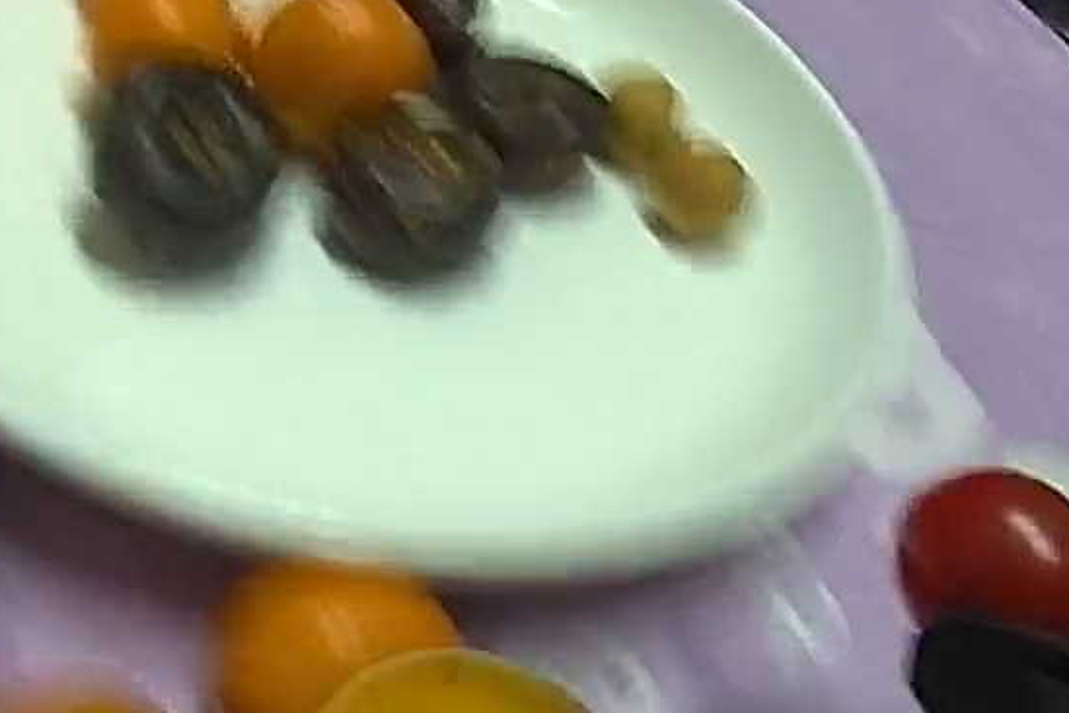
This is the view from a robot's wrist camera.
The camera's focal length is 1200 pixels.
**Question:** Would the left-right distance between the red tomato at x=988, y=540 and the dark purple fruit at x=404, y=180 start shrinking if the red tomato at x=988, y=540 rolled toward the left of the picture?
**Answer:** yes

**Question:** After rotating the image 180 degrees, would the dark purple fruit at x=404, y=180 be shown higher than the red tomato at x=988, y=540?
**Answer:** no

**Question:** If the robot exchanged the positions of the dark purple fruit at x=404, y=180 and the red tomato at x=988, y=540, would the dark purple fruit at x=404, y=180 appear on the right or left of the red tomato at x=988, y=540?
**Answer:** right

**Question:** Treated as a south-up map, would the red tomato at x=988, y=540 lie to the south of the dark purple fruit at x=404, y=180?
**Answer:** no

